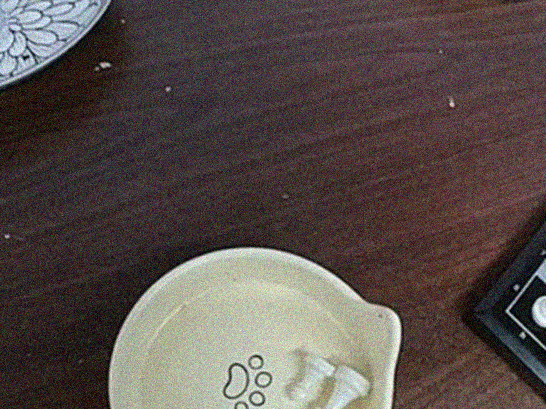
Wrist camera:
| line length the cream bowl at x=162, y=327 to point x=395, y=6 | 0.31 m |
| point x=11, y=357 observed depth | 0.25 m |
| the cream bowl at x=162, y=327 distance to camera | 0.25 m |
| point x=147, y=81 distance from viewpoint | 0.34 m |
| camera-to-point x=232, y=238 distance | 0.29 m |
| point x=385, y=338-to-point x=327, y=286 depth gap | 0.03 m |
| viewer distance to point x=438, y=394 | 0.25 m |
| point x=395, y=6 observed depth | 0.40 m |
